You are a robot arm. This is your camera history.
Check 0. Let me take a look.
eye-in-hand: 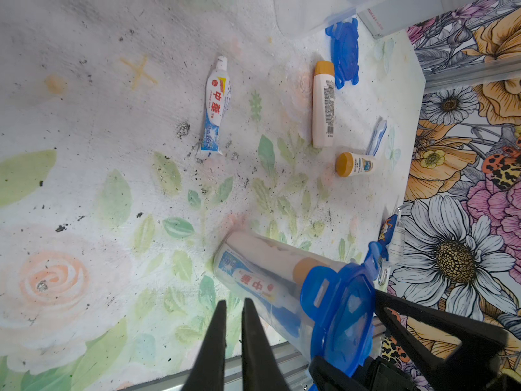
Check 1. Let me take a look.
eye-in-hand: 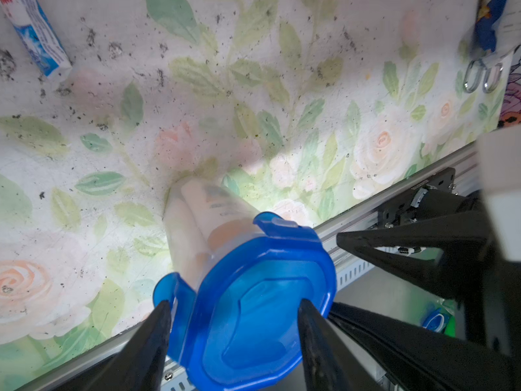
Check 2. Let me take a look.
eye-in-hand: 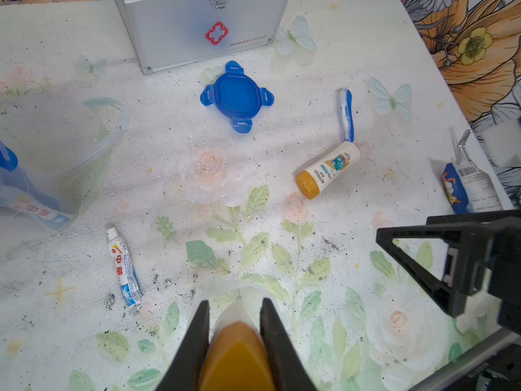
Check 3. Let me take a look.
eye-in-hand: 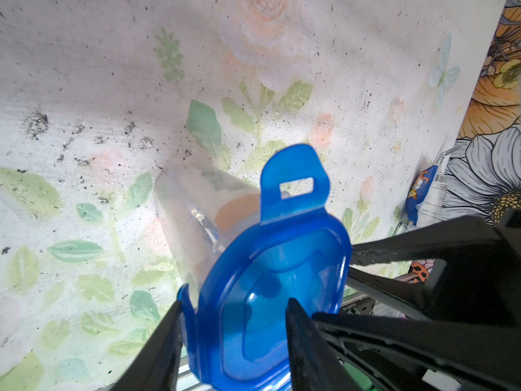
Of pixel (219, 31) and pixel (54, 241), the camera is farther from pixel (219, 31).
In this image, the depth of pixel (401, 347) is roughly 10.6 cm.
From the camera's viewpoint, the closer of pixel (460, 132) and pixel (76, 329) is pixel (76, 329).
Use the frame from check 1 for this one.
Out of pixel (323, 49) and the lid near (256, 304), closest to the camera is the lid near (256, 304).
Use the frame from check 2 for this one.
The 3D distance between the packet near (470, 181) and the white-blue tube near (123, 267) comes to 57.4 cm.
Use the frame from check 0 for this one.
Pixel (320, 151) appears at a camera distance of 39.0 cm.
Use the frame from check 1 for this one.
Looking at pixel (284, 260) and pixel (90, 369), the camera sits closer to pixel (284, 260).
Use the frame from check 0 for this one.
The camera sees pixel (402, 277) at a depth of 75.2 cm.
